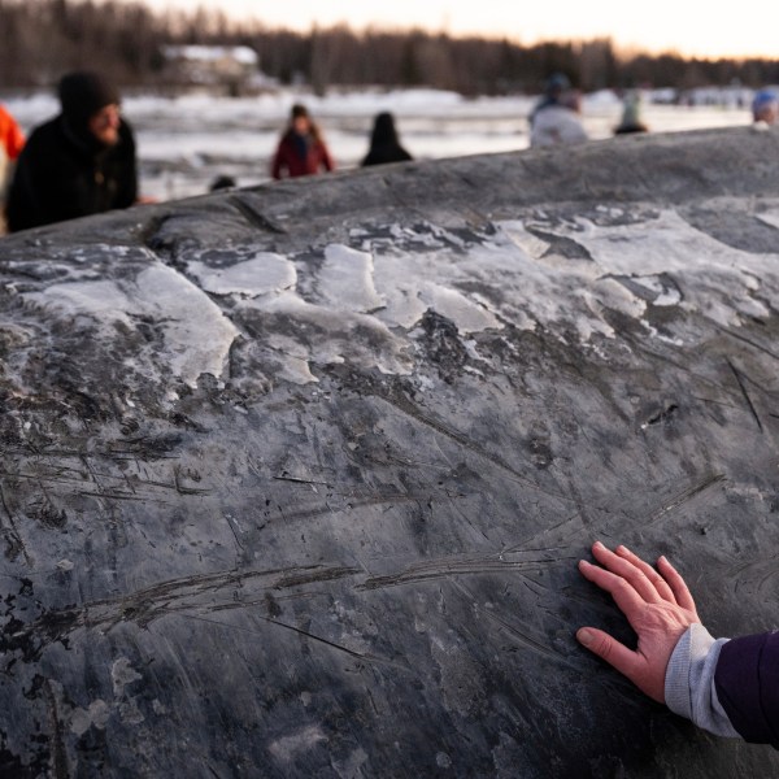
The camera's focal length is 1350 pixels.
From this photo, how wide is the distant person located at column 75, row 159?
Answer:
0.54 m.
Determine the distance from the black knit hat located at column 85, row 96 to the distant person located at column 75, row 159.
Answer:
0.23 m.
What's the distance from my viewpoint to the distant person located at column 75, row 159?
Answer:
4.61 m.
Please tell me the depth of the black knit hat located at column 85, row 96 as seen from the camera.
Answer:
4.49 m.
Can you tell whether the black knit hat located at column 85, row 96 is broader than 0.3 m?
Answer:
No.
